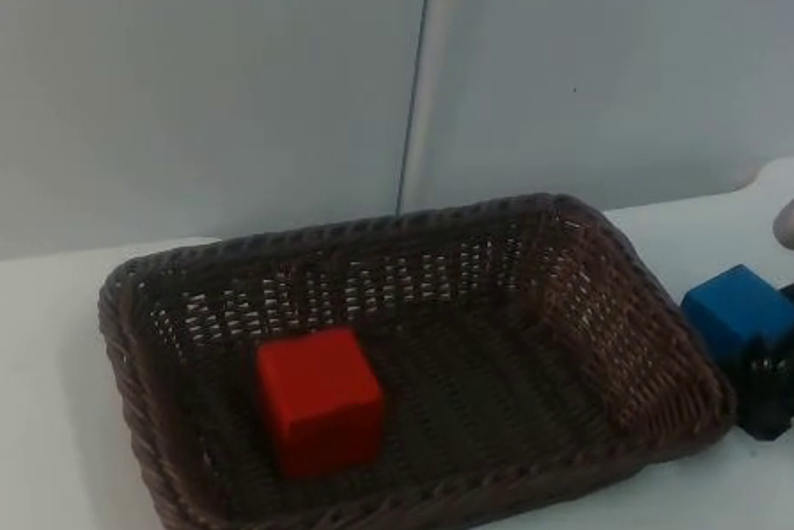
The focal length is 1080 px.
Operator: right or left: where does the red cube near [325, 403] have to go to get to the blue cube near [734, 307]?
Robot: right
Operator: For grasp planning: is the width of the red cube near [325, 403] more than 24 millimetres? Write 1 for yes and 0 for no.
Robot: 1
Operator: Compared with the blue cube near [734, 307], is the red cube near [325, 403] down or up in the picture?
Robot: down
